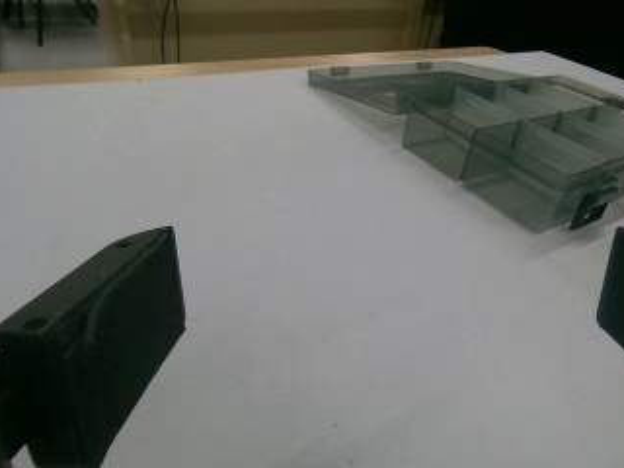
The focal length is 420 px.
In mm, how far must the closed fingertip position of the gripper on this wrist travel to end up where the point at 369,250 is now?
108

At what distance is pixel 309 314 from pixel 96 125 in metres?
0.218

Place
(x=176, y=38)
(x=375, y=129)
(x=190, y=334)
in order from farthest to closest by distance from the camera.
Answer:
(x=176, y=38), (x=375, y=129), (x=190, y=334)

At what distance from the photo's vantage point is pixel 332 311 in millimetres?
183

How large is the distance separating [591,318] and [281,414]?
15.0cm

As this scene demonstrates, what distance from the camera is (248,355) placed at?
0.162 metres

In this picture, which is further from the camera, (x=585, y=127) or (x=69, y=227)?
(x=585, y=127)

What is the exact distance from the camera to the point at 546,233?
241mm

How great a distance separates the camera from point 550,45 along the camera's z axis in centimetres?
115.3

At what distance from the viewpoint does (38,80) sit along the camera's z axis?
0.405 metres

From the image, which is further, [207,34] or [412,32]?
[412,32]

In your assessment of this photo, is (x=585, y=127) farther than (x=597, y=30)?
No

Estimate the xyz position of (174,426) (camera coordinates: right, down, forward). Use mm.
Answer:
(-44, 62, 139)

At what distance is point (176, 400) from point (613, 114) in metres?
0.353

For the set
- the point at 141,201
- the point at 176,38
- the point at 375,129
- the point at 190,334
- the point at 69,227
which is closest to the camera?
the point at 190,334

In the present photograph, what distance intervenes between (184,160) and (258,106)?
0.354 feet

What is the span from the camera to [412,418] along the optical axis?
14.5 cm

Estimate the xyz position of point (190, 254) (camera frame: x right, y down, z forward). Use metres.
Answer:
(-0.057, 0.010, 0.205)

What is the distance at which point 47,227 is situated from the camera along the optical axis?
21.2cm

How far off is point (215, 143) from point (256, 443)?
21.1 cm

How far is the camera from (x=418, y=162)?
300mm

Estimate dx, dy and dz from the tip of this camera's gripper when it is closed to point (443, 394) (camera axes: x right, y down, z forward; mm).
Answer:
(30, 58, 43)

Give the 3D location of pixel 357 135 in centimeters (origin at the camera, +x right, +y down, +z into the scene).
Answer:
(3.6, -7.6, 32.7)

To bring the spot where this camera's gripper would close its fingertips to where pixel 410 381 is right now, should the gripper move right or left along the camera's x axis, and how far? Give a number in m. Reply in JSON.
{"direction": "right", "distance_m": 0.019}

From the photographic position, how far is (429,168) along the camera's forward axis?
294 mm

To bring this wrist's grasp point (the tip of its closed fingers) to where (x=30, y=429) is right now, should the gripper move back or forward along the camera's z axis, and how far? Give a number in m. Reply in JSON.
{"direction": "back", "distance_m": 0.047}

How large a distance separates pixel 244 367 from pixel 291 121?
0.225 m
